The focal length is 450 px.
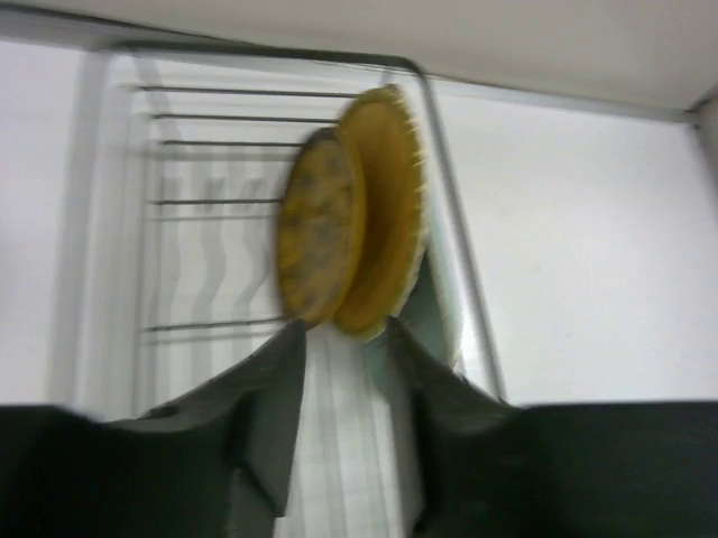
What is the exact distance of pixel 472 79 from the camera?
0.550 meters

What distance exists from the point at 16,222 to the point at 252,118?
22.5cm

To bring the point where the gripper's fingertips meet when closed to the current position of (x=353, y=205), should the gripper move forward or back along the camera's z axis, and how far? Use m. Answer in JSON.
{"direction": "forward", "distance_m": 0.139}

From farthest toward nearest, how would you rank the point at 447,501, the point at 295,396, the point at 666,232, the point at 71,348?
the point at 666,232
the point at 71,348
the point at 295,396
the point at 447,501

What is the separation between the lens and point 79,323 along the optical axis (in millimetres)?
345

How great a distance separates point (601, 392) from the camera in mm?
417

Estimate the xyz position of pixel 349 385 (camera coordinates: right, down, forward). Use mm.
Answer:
(-10, 94, 370)

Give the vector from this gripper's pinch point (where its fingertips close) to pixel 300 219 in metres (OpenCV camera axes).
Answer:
(-0.045, -0.063, 0.217)

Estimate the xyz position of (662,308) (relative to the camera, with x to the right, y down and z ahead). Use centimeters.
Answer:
(32.0, 3.9, 46.6)

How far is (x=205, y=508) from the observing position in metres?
0.065

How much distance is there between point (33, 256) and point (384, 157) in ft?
0.973

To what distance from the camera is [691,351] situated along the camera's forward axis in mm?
455

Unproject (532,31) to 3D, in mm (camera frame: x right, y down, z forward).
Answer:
(193, -271, 494)

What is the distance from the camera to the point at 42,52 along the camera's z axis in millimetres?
424

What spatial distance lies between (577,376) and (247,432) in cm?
41.0

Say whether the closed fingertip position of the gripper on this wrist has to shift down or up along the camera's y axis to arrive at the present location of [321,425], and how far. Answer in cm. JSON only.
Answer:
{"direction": "down", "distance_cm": 10.3}

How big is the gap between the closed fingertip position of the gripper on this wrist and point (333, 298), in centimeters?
15.2

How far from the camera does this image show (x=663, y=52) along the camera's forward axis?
1.733 ft

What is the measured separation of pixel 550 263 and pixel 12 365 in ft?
1.572

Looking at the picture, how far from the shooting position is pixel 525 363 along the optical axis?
40.9 centimetres

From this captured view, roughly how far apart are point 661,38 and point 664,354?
1.193ft

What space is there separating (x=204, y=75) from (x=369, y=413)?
37.1cm

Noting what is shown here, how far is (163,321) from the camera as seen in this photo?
0.359 metres

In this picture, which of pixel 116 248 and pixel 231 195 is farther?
pixel 231 195

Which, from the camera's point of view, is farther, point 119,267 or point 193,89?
point 193,89

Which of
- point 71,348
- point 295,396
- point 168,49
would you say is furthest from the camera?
point 168,49

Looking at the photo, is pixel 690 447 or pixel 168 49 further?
pixel 168 49
